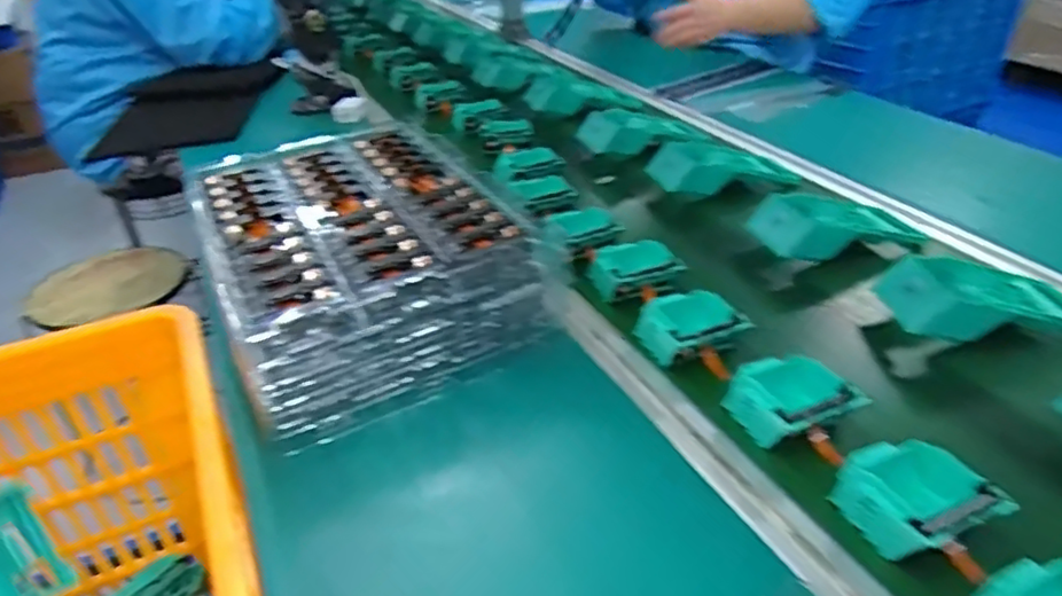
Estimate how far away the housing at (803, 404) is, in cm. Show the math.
Edges: (721, 404), (870, 401)
Actual size ~ 11.7 cm
Apparent size = sqrt((870 - 721)**2 + (404 - 401)**2) = 149 px
Focal length ~ 690 px
Distance from the camera = focal length * actual size / apparent size = 690 * 11.7 / 149 = 54.2 cm
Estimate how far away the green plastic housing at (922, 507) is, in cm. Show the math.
Edges: (827, 496), (1018, 509)
Actual size ~ 12.8 cm
Apparent size = sqrt((1018 - 827)**2 + (509 - 496)**2) = 191 px
Distance from the camera = focal length * actual size / apparent size = 690 * 12.8 / 191 = 46.2 cm
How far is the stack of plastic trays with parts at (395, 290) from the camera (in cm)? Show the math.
Edges: (229, 343), (541, 232)
Actual size ~ 33.1 cm
Apparent size = sqrt((541 - 229)**2 + (343 - 232)**2) = 331 px
Distance from the camera = focal length * actual size / apparent size = 690 * 33.1 / 331 = 69.0 cm
